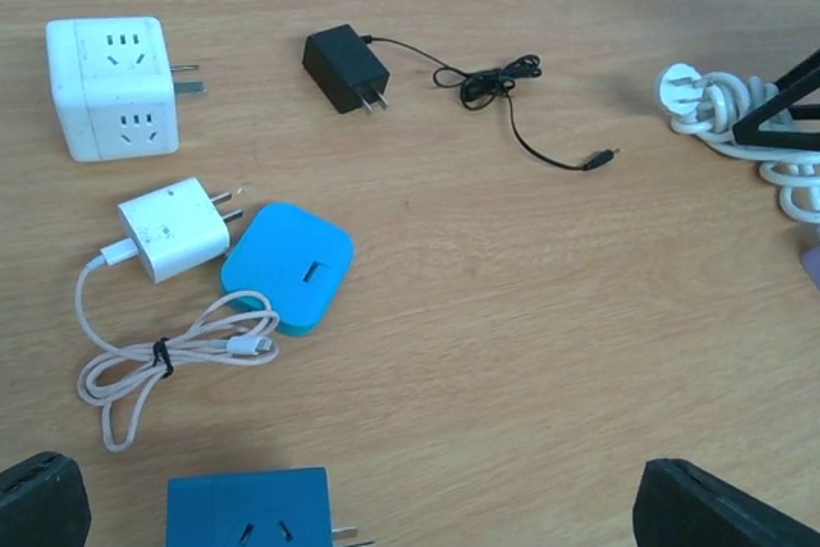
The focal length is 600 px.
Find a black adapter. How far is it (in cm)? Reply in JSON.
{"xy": [340, 61], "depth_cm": 37.5}
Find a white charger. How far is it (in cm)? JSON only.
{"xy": [113, 89], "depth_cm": 29.2}
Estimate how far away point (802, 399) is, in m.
0.362
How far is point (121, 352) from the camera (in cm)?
27.2
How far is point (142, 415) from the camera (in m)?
0.279
